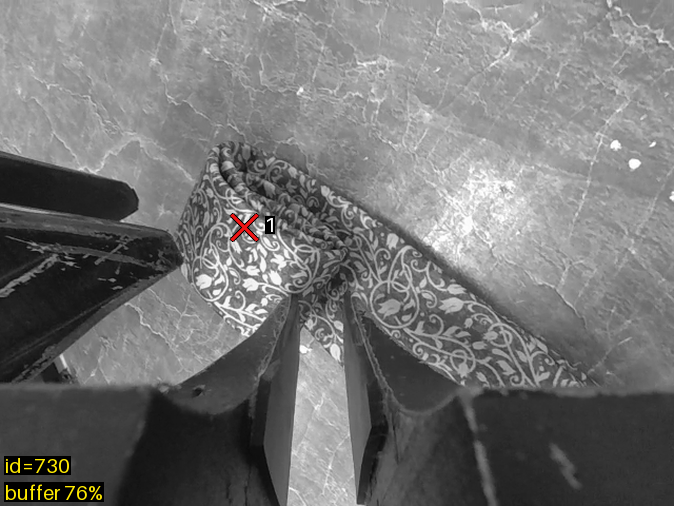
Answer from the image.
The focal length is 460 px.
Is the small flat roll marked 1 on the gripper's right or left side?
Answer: left
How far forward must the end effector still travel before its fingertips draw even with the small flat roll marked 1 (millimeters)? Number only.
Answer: 22
